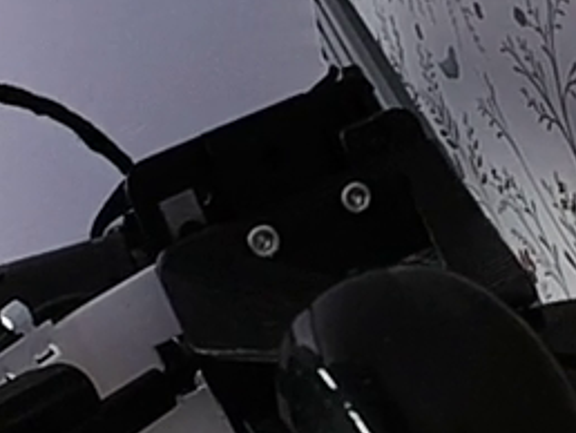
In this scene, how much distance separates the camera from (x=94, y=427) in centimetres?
15.4

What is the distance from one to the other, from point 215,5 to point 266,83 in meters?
0.091

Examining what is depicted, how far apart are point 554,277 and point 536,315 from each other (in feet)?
0.588

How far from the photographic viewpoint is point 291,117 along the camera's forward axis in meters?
0.173

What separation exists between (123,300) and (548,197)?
0.145 m

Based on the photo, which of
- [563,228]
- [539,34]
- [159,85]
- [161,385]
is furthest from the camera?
[159,85]

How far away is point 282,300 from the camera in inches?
5.25

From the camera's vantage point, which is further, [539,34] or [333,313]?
[539,34]

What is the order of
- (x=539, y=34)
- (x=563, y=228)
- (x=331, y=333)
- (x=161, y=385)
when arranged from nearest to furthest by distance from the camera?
(x=331, y=333) < (x=161, y=385) < (x=539, y=34) < (x=563, y=228)

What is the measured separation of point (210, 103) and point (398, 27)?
31.2 cm

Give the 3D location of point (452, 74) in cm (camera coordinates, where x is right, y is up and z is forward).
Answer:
(7.0, 6.0, 31.4)

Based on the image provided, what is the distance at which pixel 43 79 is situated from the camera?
2.029ft

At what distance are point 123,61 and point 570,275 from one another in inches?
18.47

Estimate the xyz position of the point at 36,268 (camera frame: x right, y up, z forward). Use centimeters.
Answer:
(-8.4, -1.9, 24.7)

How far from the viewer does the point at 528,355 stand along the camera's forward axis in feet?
0.214

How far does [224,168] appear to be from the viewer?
171 mm

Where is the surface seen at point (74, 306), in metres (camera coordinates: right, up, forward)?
(-0.069, -0.030, 0.240)

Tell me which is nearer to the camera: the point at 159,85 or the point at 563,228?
the point at 563,228

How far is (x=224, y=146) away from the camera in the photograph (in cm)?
17.1

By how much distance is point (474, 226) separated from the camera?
0.128 meters

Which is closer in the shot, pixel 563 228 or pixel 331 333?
pixel 331 333

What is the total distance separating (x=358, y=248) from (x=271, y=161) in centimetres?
3.2

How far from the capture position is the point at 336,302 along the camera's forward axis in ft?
0.253
